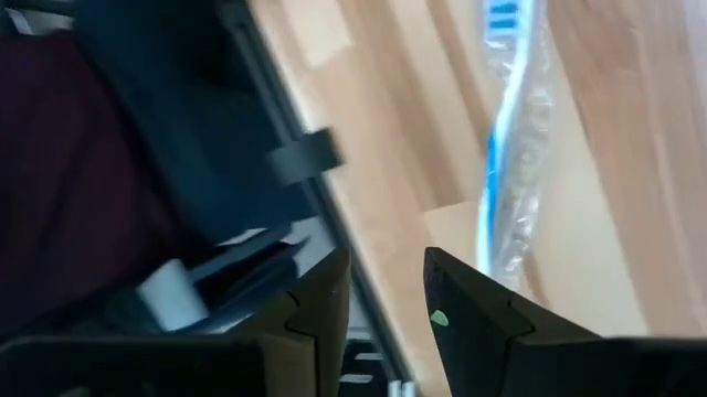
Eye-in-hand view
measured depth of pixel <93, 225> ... 54.9 centimetres
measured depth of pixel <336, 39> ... 19.7 centimetres
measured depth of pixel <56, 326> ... 54.0 centimetres
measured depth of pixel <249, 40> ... 22.6 centimetres
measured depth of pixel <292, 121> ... 23.2 centimetres
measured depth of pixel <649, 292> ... 16.2 centimetres
